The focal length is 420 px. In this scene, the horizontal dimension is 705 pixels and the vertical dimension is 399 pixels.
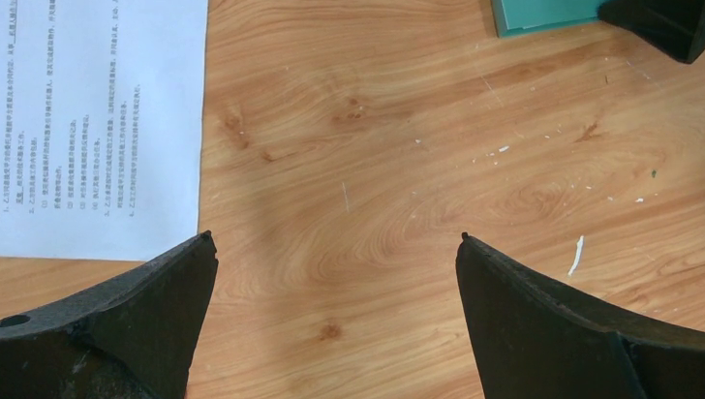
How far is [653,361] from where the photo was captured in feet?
0.194

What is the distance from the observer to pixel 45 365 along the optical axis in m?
0.060

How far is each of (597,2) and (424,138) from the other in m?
0.174

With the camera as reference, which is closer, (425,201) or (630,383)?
(630,383)

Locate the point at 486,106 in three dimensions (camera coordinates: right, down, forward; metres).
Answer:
(0.106, -0.074, 0.333)

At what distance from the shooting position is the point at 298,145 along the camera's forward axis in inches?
12.44

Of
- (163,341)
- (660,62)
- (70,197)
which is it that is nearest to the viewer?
(163,341)

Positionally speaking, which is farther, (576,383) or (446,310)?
(446,310)

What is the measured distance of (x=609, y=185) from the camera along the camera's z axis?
1.137 feet

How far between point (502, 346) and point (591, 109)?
0.302 m

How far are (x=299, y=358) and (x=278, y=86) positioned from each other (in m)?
0.207

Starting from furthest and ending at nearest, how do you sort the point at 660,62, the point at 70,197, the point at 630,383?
the point at 660,62, the point at 70,197, the point at 630,383

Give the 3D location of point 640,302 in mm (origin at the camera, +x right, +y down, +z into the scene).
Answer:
(239, 86, 352)

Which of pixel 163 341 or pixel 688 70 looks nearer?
pixel 163 341

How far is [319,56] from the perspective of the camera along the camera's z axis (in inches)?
12.47

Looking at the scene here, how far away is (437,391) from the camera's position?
1.091 ft

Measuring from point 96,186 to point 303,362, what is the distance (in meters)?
0.202

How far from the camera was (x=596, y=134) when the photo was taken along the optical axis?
13.55 inches

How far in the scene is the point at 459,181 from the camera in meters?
0.332

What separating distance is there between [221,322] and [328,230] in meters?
0.106

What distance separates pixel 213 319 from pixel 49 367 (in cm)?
26.4

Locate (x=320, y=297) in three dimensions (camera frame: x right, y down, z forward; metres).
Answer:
(-0.025, 0.075, 0.320)

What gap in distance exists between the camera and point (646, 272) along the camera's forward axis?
0.353 meters
